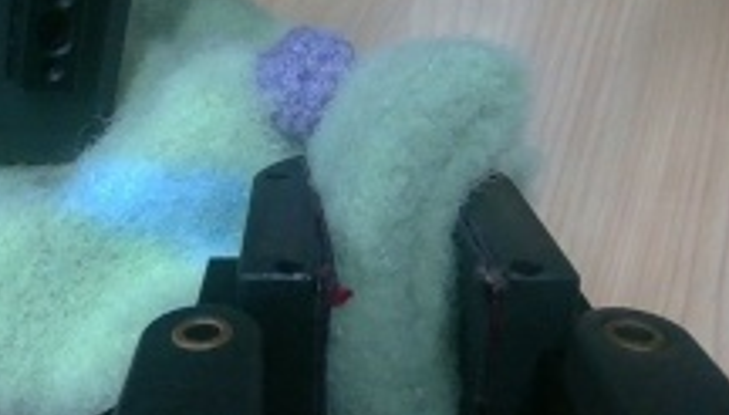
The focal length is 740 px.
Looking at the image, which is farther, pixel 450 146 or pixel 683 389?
pixel 450 146

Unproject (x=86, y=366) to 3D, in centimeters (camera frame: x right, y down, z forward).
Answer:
(-3.3, 1.9, 8.5)

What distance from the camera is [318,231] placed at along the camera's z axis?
0.080 metres

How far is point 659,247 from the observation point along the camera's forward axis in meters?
0.228

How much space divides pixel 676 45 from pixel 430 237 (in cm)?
20.1

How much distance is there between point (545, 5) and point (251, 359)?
23.9 cm

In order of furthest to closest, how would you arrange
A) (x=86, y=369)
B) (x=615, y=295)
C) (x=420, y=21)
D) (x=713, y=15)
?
(x=420, y=21) > (x=713, y=15) > (x=615, y=295) > (x=86, y=369)

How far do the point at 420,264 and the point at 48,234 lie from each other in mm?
44

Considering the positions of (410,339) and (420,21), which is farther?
(420,21)

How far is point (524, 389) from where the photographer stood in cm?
7.5

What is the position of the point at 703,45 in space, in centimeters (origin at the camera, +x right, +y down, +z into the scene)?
(11.0, -5.3, 24.7)

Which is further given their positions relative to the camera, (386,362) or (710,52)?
(710,52)

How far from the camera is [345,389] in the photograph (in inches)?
3.18

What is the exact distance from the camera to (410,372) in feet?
0.264

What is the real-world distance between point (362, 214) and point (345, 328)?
1.3cm

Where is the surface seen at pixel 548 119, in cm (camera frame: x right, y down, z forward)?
(6.2, -3.0, 25.4)

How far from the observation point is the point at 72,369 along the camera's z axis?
3.35 inches

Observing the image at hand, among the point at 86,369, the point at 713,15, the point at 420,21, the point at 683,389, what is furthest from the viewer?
the point at 420,21

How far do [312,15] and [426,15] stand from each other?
50mm

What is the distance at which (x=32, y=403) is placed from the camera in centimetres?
8.9

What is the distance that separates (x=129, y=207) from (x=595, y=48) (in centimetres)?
20.8

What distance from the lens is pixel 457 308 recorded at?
8.2 cm

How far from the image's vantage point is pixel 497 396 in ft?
0.244
